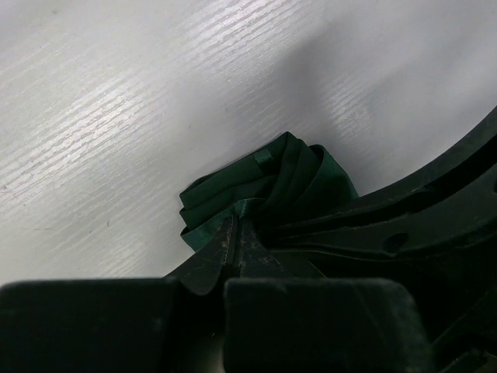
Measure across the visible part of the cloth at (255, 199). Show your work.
Real size: about 8.9 cm
Edges: (183, 238), (332, 159)
Apparent size = sqrt((332 - 183)^2 + (238 - 159)^2) = 169 px
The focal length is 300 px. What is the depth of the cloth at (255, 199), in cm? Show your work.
Distance from the camera = focal length * real size / apparent size = 300 * 8.9 / 169 = 15.8 cm
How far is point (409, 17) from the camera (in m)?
0.161
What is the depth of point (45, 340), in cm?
3.0
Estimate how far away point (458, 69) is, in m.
0.177
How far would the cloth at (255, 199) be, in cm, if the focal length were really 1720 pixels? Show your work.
Distance from the camera = focal length * real size / apparent size = 1720 * 8.9 / 169 = 90.6 cm
